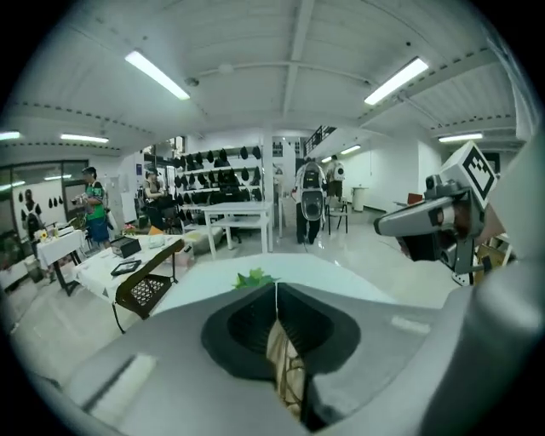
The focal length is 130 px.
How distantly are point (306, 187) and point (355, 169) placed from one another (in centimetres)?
381.3

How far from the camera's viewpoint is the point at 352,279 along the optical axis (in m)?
0.340

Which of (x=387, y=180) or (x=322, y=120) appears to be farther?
(x=387, y=180)

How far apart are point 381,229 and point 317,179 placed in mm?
1971

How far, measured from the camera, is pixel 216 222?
1533 mm

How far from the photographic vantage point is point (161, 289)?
69.5 centimetres

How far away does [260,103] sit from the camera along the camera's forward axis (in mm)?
2130

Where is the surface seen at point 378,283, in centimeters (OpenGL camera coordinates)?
(117.9, -71.6, -112.2)

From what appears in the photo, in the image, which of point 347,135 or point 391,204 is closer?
point 391,204

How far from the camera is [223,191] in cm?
192.4

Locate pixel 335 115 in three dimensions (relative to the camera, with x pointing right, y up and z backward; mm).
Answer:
(1471, 2497, -2408)

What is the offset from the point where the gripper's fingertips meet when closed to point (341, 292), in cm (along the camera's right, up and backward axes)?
(17.5, -14.5, -18.9)

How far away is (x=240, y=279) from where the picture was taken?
24.9 centimetres

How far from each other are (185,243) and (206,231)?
605 millimetres

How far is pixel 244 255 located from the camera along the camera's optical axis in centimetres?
185.8

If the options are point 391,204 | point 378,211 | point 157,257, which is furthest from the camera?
point 378,211

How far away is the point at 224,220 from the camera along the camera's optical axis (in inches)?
64.81

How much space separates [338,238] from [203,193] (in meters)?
2.883

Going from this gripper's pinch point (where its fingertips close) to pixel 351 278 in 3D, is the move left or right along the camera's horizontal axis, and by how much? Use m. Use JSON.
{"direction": "right", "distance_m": 0.235}

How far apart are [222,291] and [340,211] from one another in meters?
2.918

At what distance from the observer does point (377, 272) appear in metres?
1.297

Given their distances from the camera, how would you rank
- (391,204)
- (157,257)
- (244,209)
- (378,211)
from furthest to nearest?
1. (378,211)
2. (391,204)
3. (244,209)
4. (157,257)

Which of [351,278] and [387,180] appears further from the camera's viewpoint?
[387,180]

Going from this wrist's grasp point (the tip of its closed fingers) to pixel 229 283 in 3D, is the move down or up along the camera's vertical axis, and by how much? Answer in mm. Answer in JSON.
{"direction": "down", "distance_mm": 134}

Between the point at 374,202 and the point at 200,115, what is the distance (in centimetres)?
536.2

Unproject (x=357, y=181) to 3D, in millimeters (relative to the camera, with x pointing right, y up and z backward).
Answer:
(3180, 1438, -4296)

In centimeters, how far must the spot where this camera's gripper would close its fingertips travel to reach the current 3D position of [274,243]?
217.2
